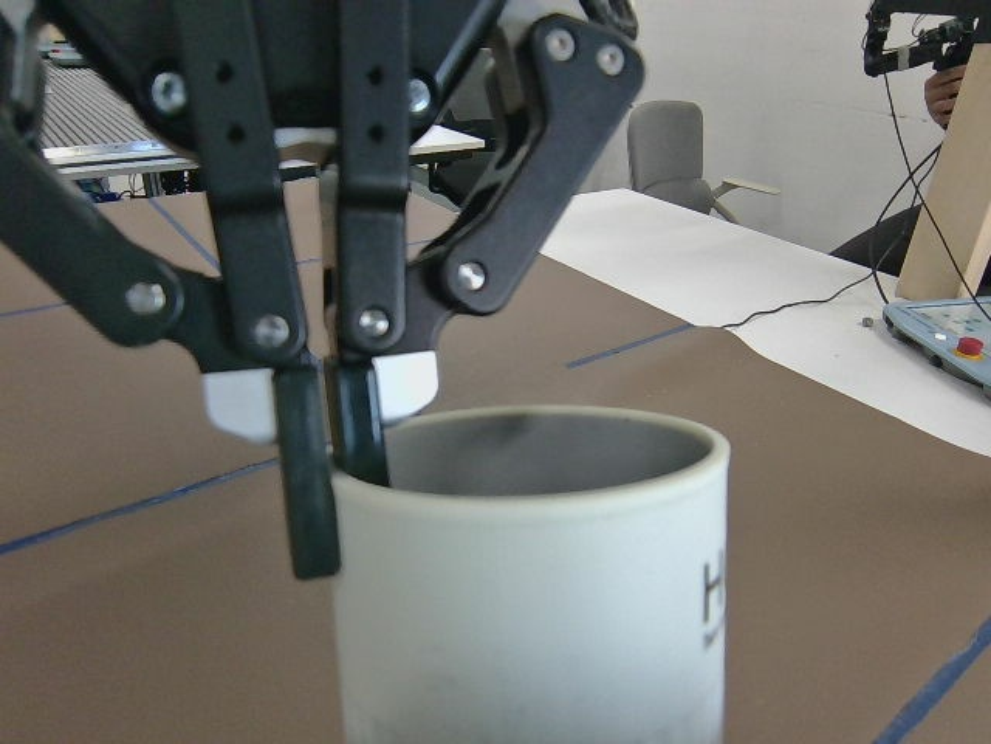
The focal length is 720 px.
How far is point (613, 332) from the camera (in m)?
0.795
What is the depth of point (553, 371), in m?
0.711
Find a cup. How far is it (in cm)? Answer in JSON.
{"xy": [531, 582], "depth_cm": 11.1}
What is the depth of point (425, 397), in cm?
13.6
